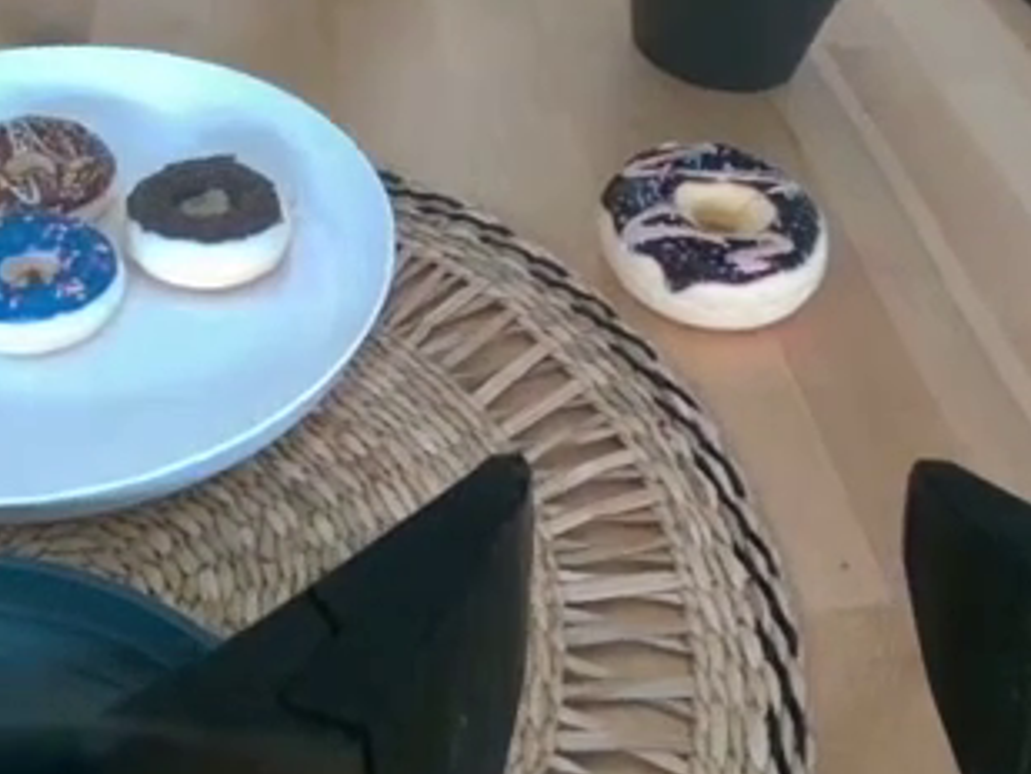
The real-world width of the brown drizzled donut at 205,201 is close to 4 centimeters.
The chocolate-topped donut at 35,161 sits 34 centimeters from the camera.
